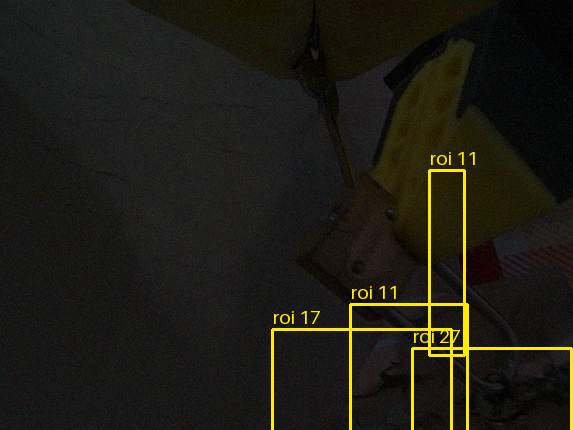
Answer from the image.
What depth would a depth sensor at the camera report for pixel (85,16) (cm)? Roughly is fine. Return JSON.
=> {"answer_cm": 11}
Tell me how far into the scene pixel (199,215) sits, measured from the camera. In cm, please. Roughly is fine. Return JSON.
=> {"answer_cm": 13}
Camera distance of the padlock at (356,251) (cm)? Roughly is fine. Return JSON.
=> {"answer_cm": 12}
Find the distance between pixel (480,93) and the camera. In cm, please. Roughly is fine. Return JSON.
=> {"answer_cm": 12}
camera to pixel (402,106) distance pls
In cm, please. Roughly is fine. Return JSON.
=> {"answer_cm": 16}
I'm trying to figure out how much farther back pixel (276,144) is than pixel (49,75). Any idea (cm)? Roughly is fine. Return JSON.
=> {"answer_cm": 8}
